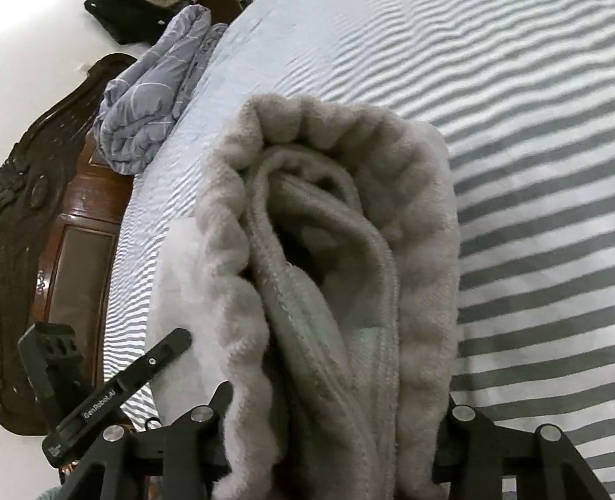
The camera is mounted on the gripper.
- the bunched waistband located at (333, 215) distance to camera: 9.6 centimeters
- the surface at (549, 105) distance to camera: 11.6 centimeters
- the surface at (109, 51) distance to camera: 143.7 centimeters
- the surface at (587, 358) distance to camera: 8.1 centimeters
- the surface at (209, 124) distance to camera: 56.3 centimeters
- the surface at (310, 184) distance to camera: 10.1 centimeters
